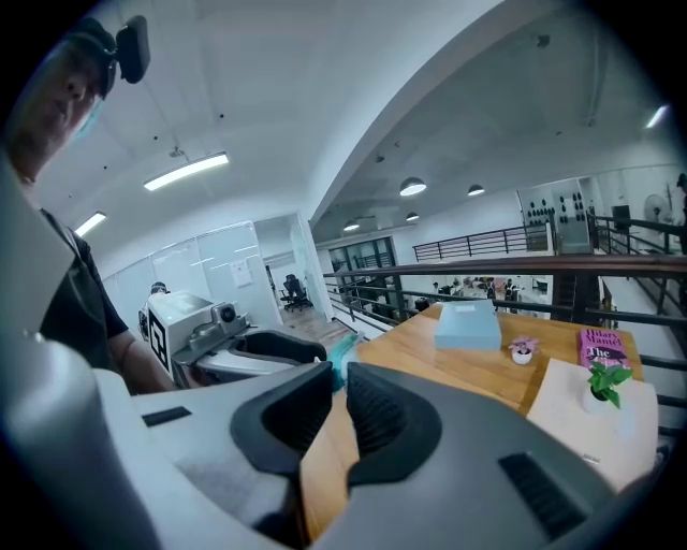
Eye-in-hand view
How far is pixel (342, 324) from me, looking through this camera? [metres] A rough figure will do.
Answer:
Its depth is about 3.02 metres.
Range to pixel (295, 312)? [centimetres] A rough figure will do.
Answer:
The depth is 497 centimetres.
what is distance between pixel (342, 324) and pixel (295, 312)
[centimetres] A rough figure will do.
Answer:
roughly 246 centimetres
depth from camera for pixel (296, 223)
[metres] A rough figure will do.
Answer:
3.28 metres or so.
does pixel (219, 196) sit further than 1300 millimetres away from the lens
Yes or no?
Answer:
Yes.
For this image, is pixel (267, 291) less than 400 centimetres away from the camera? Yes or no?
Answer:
Yes.
